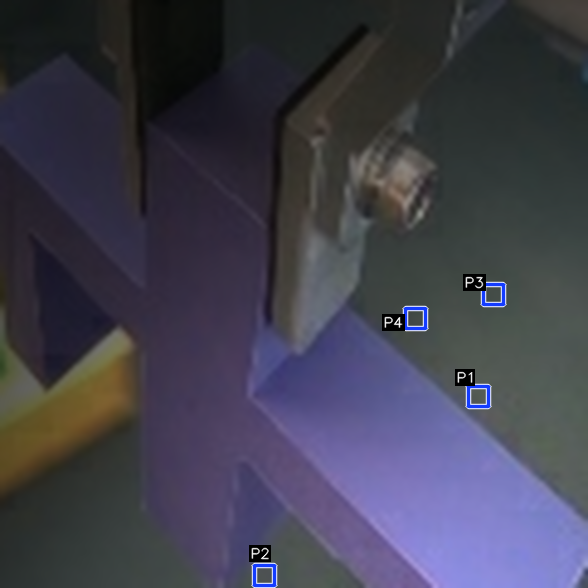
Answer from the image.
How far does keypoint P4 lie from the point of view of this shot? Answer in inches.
16.3

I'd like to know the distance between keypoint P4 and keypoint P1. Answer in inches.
1.8

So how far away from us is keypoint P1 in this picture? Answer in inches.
15.4

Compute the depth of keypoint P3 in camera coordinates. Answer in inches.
15.5

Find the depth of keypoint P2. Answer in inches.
16.3

